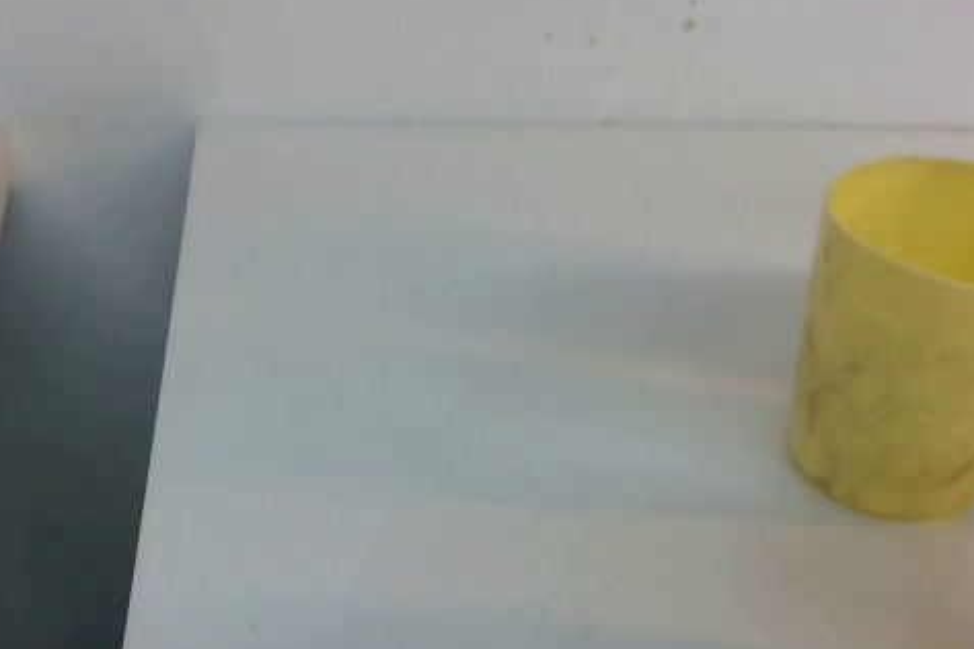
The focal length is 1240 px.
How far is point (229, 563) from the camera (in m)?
0.351
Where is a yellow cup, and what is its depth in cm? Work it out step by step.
Location: (905, 403)
Endpoints: (904, 159), (904, 518)
Size in the image = 518 - 159 = 359 px
Actual size: about 10.5 cm
Depth = focal length * actual size / size in the image = 1240 * 10.5 / 359 = 36.3 cm
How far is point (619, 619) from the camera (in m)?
0.337
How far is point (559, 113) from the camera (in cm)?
58.5
